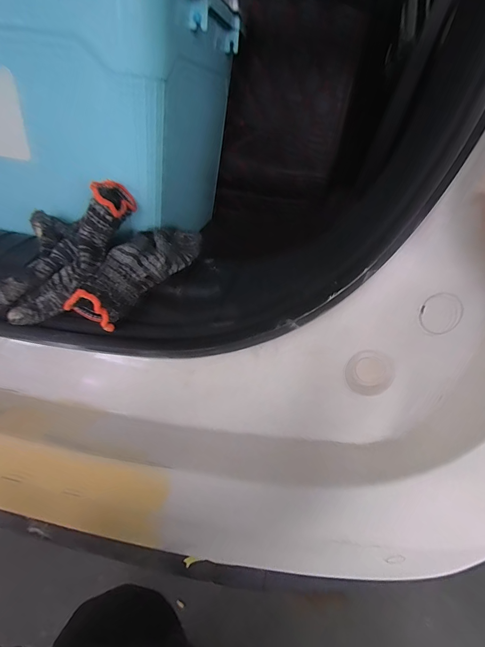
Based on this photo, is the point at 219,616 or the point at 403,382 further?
the point at 219,616

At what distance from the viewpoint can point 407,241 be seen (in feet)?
0.888

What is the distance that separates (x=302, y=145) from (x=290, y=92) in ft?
0.271

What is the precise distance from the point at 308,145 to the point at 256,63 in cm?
14.8

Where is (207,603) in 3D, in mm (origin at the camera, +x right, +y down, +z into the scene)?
(-76, 602, 724)

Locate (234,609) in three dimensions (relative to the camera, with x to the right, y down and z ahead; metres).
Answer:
(-0.017, 0.612, 0.717)

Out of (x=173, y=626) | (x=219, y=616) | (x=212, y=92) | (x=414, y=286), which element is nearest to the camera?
(x=414, y=286)

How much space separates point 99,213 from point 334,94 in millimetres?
433

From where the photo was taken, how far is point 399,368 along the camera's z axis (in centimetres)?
29.5

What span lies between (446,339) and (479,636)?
825 mm

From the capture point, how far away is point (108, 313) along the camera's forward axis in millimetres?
279

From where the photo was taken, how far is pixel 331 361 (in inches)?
11.74

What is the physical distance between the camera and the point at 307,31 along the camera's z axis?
0.500 metres

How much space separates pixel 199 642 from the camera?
2.249 feet

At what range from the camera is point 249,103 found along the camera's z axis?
0.547 meters

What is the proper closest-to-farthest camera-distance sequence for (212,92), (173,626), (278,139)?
(173,626) → (212,92) → (278,139)

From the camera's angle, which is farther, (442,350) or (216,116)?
(216,116)

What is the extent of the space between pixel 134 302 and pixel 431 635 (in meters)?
0.933

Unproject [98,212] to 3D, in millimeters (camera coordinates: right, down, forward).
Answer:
(-133, -102, 311)

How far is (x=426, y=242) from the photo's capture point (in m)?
0.269

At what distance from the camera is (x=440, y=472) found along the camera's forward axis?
26.4cm

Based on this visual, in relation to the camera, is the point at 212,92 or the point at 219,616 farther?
the point at 219,616

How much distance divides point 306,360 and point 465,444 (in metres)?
0.135
